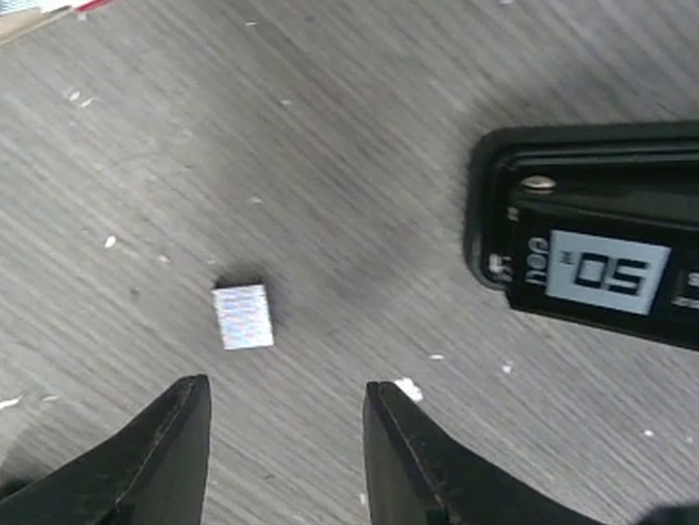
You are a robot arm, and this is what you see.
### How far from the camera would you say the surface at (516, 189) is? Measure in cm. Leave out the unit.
14.9

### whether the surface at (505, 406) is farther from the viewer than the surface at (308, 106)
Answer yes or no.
Yes.

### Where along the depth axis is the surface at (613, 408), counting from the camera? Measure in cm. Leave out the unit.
19.9

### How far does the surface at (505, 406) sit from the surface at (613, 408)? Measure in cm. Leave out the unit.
2.8

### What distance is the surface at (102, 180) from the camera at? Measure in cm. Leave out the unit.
17.0

